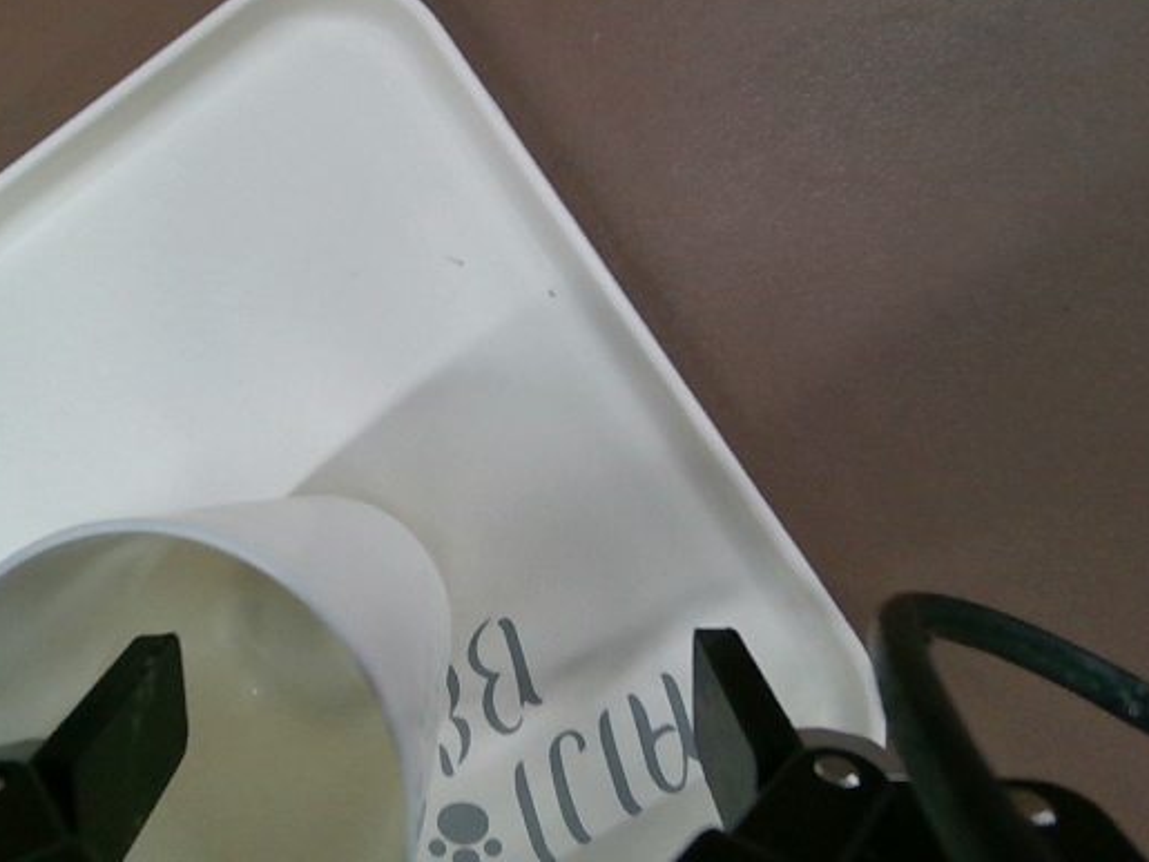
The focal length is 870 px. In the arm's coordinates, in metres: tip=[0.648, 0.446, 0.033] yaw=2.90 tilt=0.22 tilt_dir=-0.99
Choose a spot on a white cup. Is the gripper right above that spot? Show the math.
White cup: at (313, 733)
Going straight down, the gripper lands at: (437, 644)
Gap right in the image ≈ -0.034 m
Gap up in the image ≈ -0.029 m
Image right, in the arm's axes = (cos(yaw), sin(yaw)) = (cos(2.90), sin(2.90)) = (-0.971, 0.239)
Image up, in the arm's axes = (-sin(yaw), cos(yaw)) = (-0.239, -0.971)
Move = gap right × image right + gap up × image up = -0.034 × (-0.971, 0.239) + (-0.029) × (-0.239, -0.971) = (0.040, 0.020) m
Target = tip + move = (0.648, 0.446) + (0.040, 0.020) = (0.688, 0.466) m
Length of the move = √(0.040² + 0.020²) = 0.045 m
Lined up (within 0.02 m)? 0.045 ≥ 0.02, so no
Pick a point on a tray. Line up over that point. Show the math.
Tray: at (288, 269)
Going straight down, the gripper lands at: (437, 644)
Gap right in the image ≈ -0.041 m
Gap up in the image ≈ 0.075 m
Image right, in the arm's axes = (cos(yaw), sin(yaw)) = (cos(2.90), sin(2.90)) = (-0.971, 0.239)
Image up, in the arm's axes = (-sin(yaw), cos(yaw)) = (-0.239, -0.971)
Move = gap right × image right + gap up × image up = -0.041 × (-0.971, 0.239) + 0.075 × (-0.239, -0.971) = (0.022, -0.083) m
Target = tip + move = (0.648, 0.446) + (0.022, -0.083) = (0.670, 0.363) m
Length of the move = √(0.022² + (-0.083)²) = 0.086 m
Lined up to begin with (within 0.02 m)? 0.086 ≥ 0.02, so no
